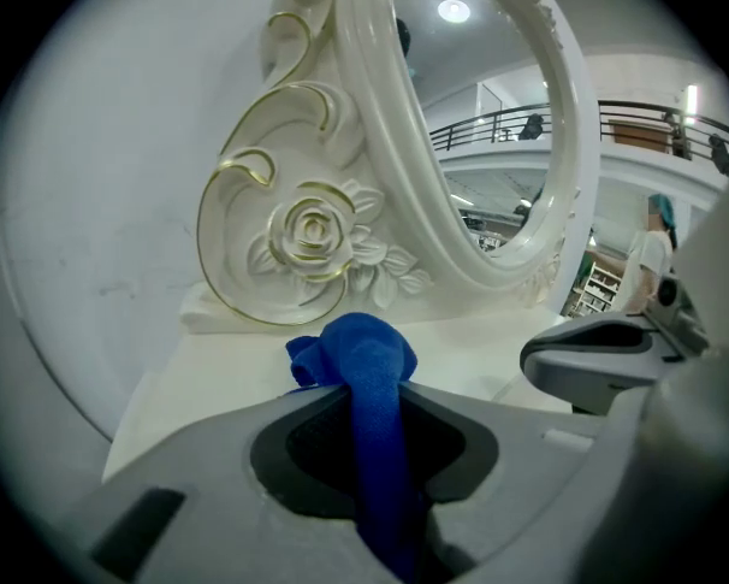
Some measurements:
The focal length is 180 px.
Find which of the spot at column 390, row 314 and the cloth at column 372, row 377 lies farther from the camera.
The spot at column 390, row 314.
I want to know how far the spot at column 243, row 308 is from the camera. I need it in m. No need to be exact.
The camera is 0.13 m from the spot at column 243, row 308.
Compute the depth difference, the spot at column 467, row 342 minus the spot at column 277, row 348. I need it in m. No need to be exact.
Just about 0.05 m.
